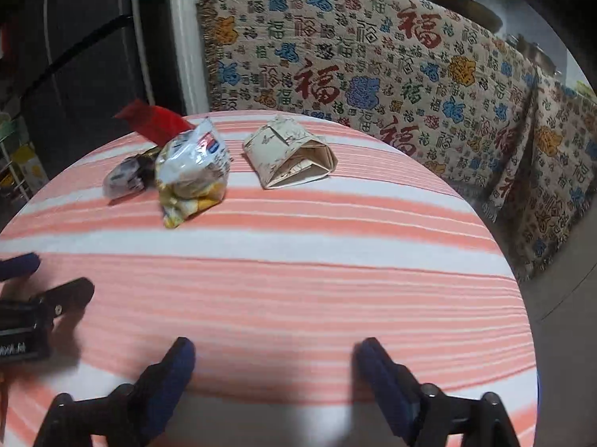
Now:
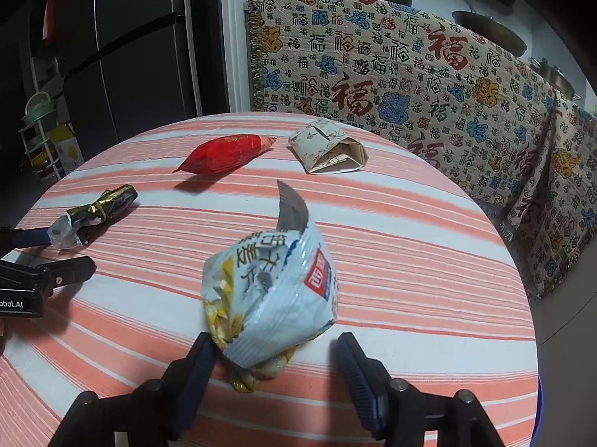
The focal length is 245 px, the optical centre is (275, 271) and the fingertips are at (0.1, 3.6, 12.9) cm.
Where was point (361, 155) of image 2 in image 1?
[329, 158]
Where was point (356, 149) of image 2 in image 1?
[322, 151]
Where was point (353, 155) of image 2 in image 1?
[319, 159]
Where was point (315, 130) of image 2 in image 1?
[271, 133]
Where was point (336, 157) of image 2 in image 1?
[298, 165]
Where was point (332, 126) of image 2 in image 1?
[291, 125]
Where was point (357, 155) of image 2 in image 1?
[323, 158]
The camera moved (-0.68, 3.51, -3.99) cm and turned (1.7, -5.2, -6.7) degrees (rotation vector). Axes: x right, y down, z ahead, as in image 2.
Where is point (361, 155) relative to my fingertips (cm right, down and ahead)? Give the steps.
Match in image 1: (329, 158)
Lens distortion: too large to triangulate
Depth ~ 21.9 cm
Right of the camera ~ 8.8 cm
Down from the camera ~ -11.9 cm
Offset = (right, down, depth) - fingertips = (8.8, -11.9, 21.9) - (0.1, 3.6, 12.9) = (8.7, -15.5, 9.0) cm
Would the fingertips close on that exact spot? no
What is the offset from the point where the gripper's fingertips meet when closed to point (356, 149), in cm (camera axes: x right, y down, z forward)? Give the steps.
Match in image 1: (322, 151)
Lens distortion: too large to triangulate
Depth ~ 21.6 cm
Right of the camera ~ 8.2 cm
Down from the camera ~ -12.4 cm
Offset = (right, down, depth) - fingertips = (8.2, -12.4, 21.6) - (0.1, 3.6, 12.9) = (8.1, -16.0, 8.7) cm
Would the fingertips close on that exact spot? no
